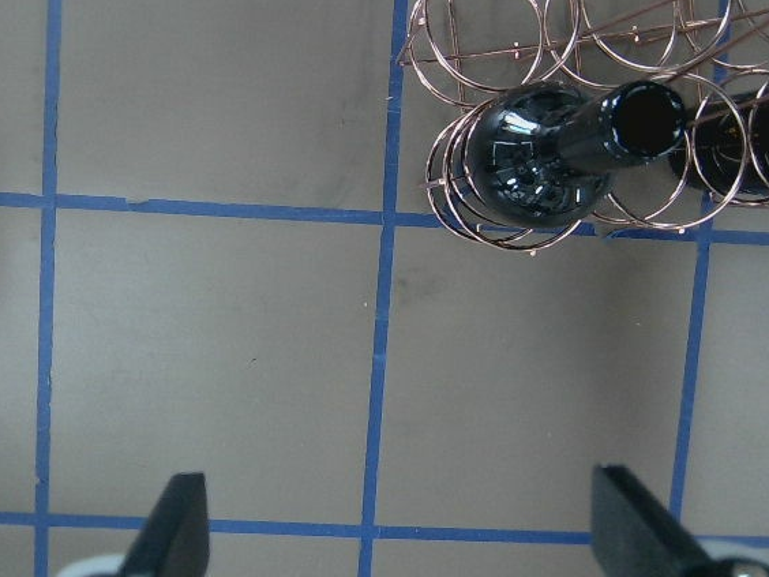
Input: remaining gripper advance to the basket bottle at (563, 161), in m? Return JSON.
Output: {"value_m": 0.111}
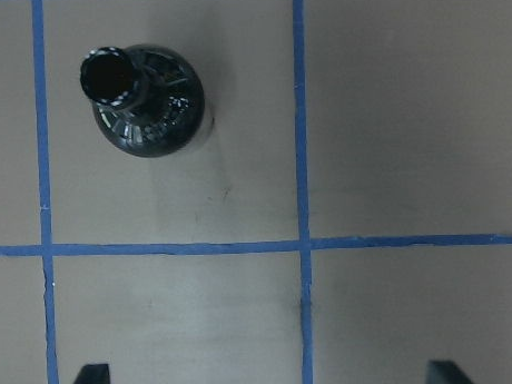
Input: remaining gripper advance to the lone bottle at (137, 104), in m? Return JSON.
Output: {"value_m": 0.090}
